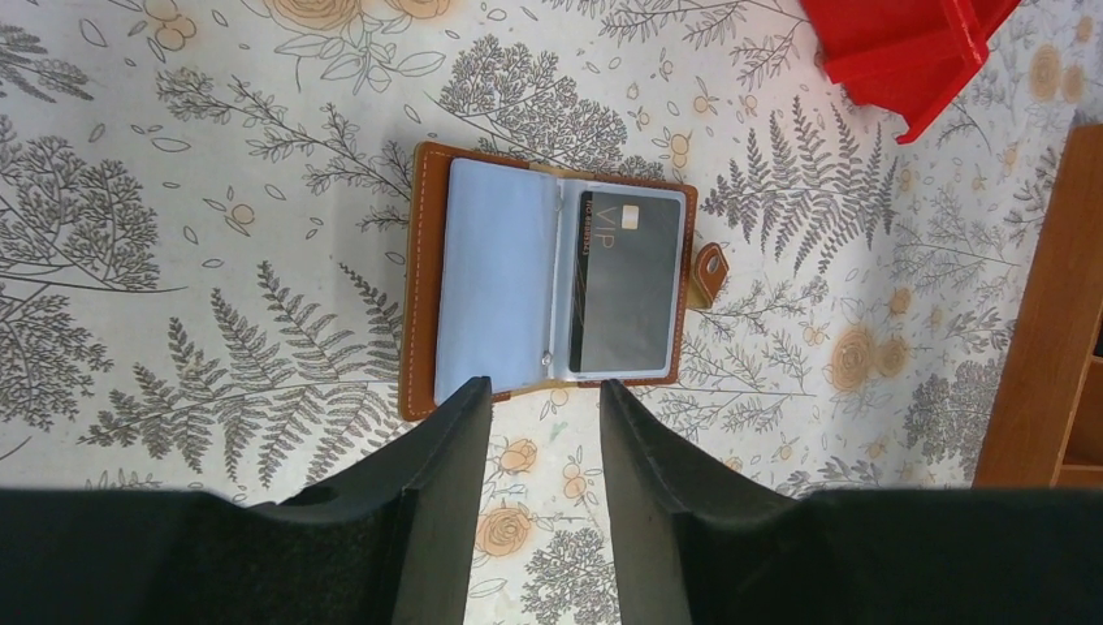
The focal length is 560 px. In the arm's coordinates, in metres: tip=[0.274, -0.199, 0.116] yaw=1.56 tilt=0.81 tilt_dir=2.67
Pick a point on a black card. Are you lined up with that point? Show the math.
Black card: at (630, 224)
Spot straight below the gripper: (466, 337)
Error right in the image ≈ 0.088 m
Error up in the image ≈ 0.043 m
Image right, in the arm's axes = (cos(yaw), sin(yaw)) = (cos(1.56), sin(1.56)) = (0.011, 1.000)
Image up, in the arm's axes = (-sin(yaw), cos(yaw)) = (-1.000, 0.011)
Move = error right × image right + error up × image up = 0.088 × (0.011, 1.000) + 0.043 × (-1.000, 0.011) = (-0.042, 0.088) m
Target = tip + move = (0.274, -0.199) + (-0.042, 0.088) = (0.232, -0.111) m
Distance to move = √((-0.042)² + 0.088²) = 0.098 m
Lined up (within 0.02 m)? 0.098 ≥ 0.02, so no
